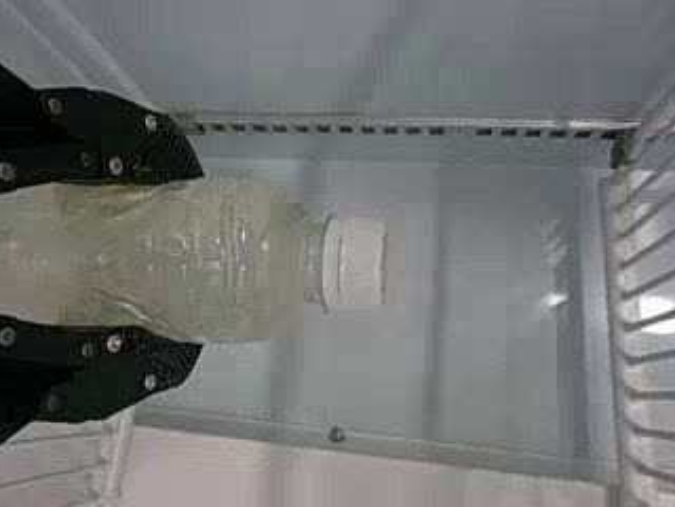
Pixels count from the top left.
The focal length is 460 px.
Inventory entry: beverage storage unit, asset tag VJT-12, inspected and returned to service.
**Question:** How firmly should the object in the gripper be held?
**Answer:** Gently, to avoid crushing it.

**Question:** For this image, determine the depth of the spot at pixel (214, 290).
**Answer:** 135 mm.

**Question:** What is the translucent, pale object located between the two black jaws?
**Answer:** It is a plastic bottle with a white cap.

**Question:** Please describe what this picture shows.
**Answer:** A black two-jawed gripper holds a translucent plastic bottle with a white cap on its side, above a pale surface with white wire racks at the edges.

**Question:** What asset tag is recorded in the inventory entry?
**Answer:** The recorded asset tag is VJT-12.

**Question:** What depth does the camera see the bottle at (205, 258) at?
**Answer:** 135 mm.

